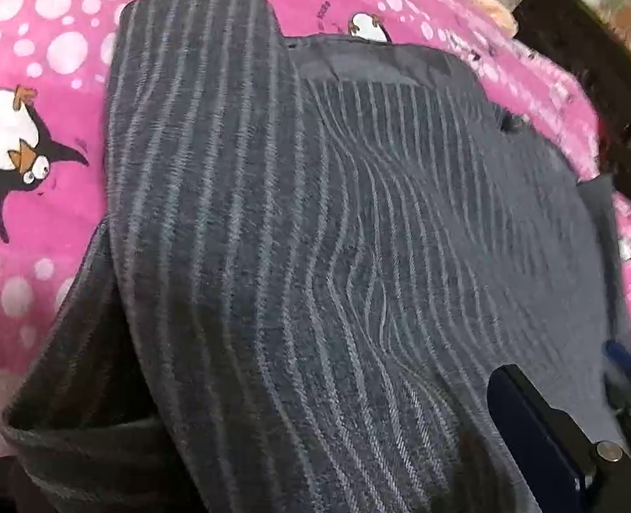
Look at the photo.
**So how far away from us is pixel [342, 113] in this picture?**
167 mm from the camera.

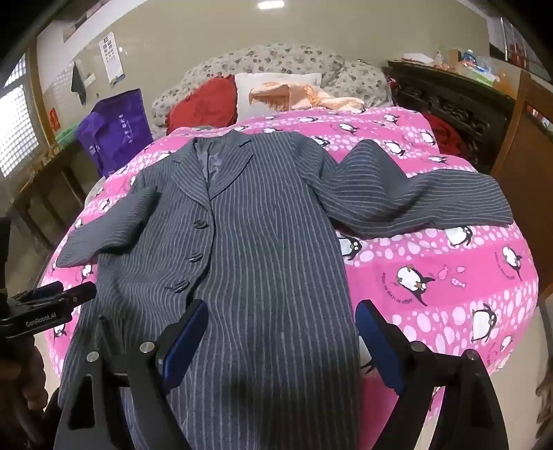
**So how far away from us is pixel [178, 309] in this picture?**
195 mm from the camera.

